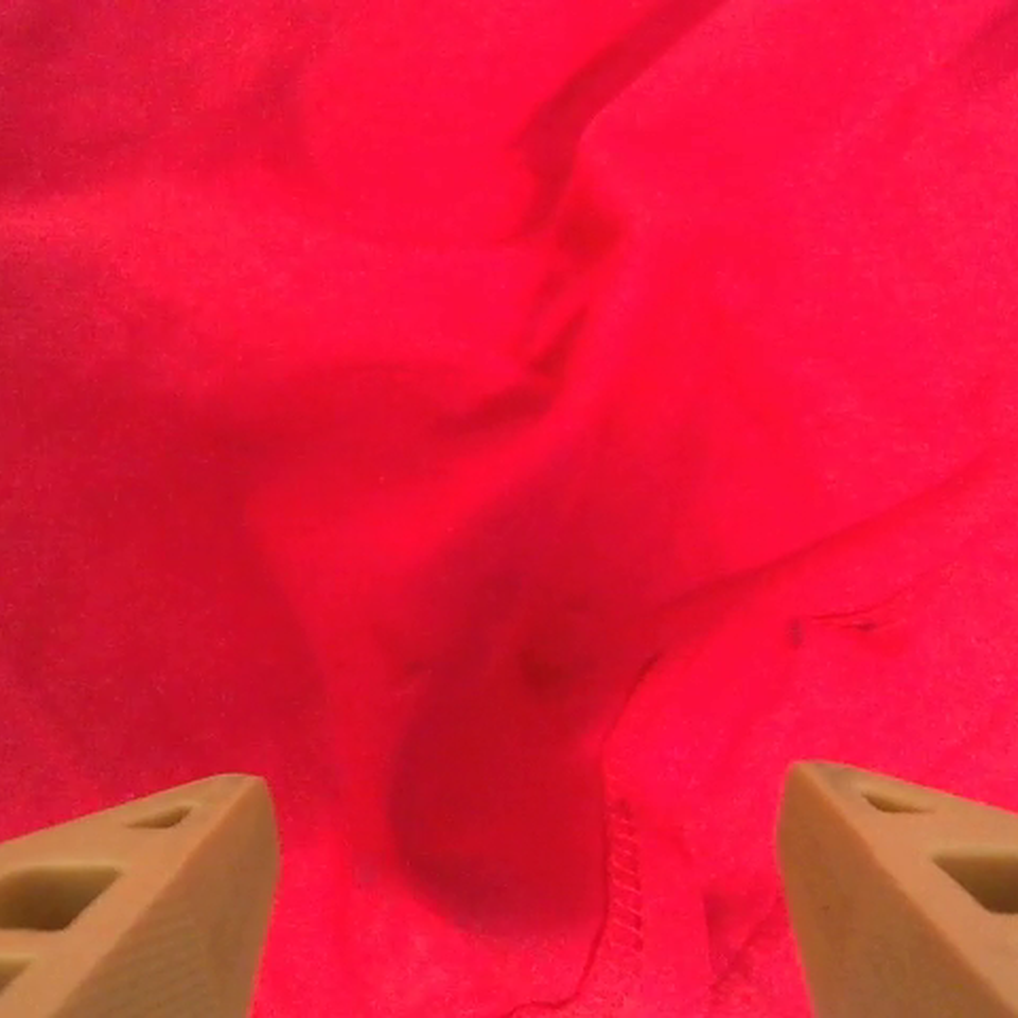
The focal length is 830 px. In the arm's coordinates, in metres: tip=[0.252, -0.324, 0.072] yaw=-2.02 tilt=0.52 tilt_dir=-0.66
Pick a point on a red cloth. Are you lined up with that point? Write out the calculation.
Red cloth: at (505, 425)
Spot straight below the gripper: (484, 715)
Gap right in the picture ~ 0.003 m
Gap up in the picture ~ 0.050 m
Picture right, in the arm's axes = (cos(yaw), sin(yaw)) = (cos(-2.02), sin(-2.02)) = (-0.434, -0.901)
Picture up, in the arm's axes = (-sin(yaw), cos(yaw)) = (0.901, -0.434)
Move = gap right * picture right + gap up * picture up = 0.003 * (-0.434, -0.901) + 0.050 * (0.901, -0.434) = (0.044, -0.024) m
New position = tip + move = (0.252, -0.324) + (0.044, -0.024) = (0.296, -0.348) m
Length of the move = sqrt(0.044**2 + (-0.024)**2) = 0.050 m
Lined up (within 0.02 m)? 0.050 >= 0.02, so no
